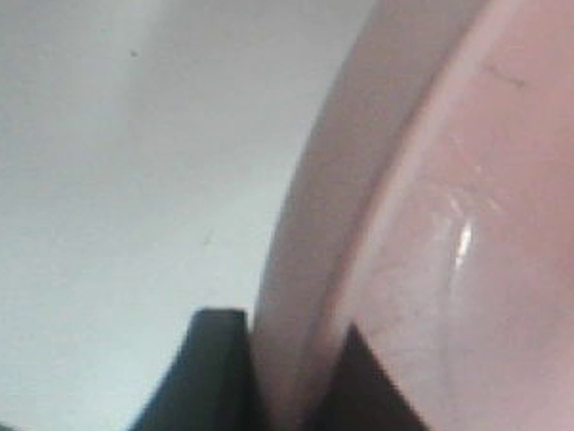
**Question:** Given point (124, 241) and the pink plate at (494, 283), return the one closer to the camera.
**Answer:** pink plate at (494, 283)

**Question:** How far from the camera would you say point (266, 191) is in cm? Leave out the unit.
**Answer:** 22.5

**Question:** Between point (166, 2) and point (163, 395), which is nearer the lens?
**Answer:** point (163, 395)

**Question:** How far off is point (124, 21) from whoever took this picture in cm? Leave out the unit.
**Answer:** 18.9

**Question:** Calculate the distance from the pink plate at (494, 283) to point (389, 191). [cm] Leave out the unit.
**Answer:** 4.9

